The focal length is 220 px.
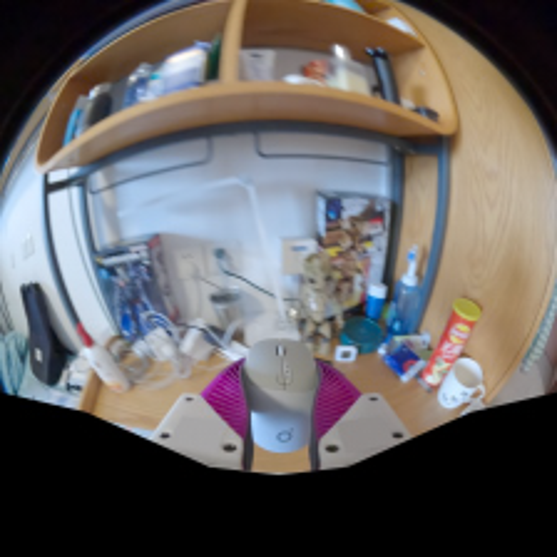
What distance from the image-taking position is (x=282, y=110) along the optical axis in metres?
0.267

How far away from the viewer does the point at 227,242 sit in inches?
21.33

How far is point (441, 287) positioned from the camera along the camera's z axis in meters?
0.423

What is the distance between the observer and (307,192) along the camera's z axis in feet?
1.715

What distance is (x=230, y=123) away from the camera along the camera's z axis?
0.307 meters

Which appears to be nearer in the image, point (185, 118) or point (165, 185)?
point (185, 118)

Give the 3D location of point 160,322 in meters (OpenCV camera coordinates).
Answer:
(-0.323, 0.120, 0.522)

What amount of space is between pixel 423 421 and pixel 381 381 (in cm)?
15.4

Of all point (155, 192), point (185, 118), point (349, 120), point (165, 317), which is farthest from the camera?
point (165, 317)

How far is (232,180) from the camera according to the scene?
40.6 cm

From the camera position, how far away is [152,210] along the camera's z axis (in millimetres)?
471

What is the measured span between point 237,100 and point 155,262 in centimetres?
40.6

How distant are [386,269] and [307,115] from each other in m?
0.495

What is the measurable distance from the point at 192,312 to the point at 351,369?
465 millimetres

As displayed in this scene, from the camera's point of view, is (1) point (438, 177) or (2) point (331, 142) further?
(2) point (331, 142)

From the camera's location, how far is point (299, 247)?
527 millimetres

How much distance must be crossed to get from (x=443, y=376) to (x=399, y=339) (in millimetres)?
179

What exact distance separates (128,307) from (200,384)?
11.28 inches

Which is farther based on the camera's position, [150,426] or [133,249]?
[133,249]

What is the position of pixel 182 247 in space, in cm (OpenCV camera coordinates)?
(-25.0, -7.9, 52.4)

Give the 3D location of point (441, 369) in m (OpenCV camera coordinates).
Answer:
(0.350, 0.197, 0.335)

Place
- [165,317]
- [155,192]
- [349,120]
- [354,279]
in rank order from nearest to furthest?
[349,120], [155,192], [165,317], [354,279]

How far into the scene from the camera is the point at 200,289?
580 mm
